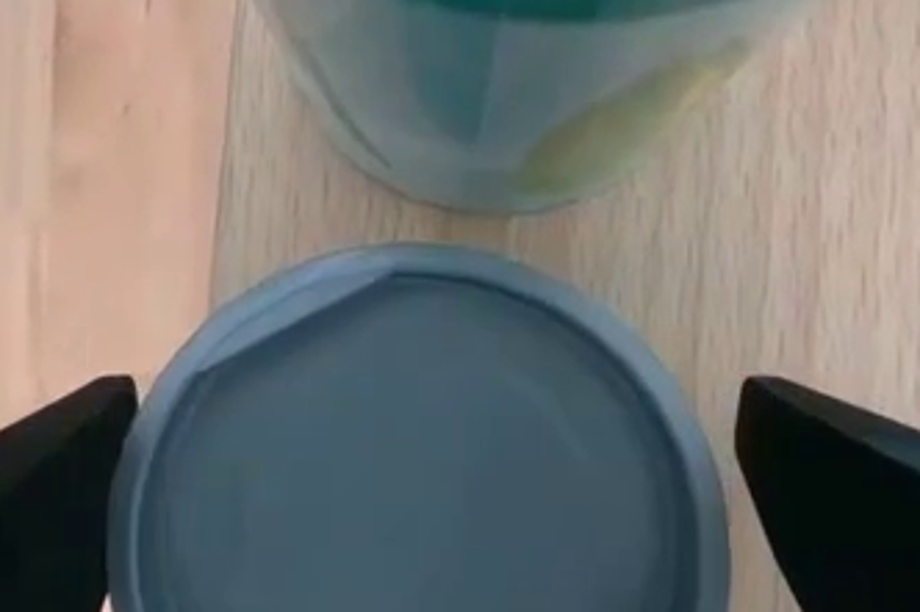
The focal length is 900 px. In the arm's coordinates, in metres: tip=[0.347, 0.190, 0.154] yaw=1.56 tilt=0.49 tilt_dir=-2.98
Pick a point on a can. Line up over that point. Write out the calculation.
Can: at (417, 499)
Going straight down, the gripper lands at: (452, 408)
Gap right in the image ≈ -0.004 m
Gap up in the image ≈ -0.010 m
Image right, in the arm's axes = (cos(yaw), sin(yaw)) = (cos(1.56), sin(1.56)) = (0.011, 1.000)
Image up, in the arm's axes = (-sin(yaw), cos(yaw)) = (-1.000, 0.011)
Move = gap right × image right + gap up × image up = -0.004 × (0.011, 1.000) + (-0.010) × (-1.000, 0.011) = (0.010, -0.004) m
Target = tip + move = (0.347, 0.190) + (0.010, -0.004) = (0.357, 0.186) m
Length of the move = √(0.010² + (-0.004)²) = 0.011 m
Lined up before moving (within 0.02 m)? 0.011 < 0.02, so yes
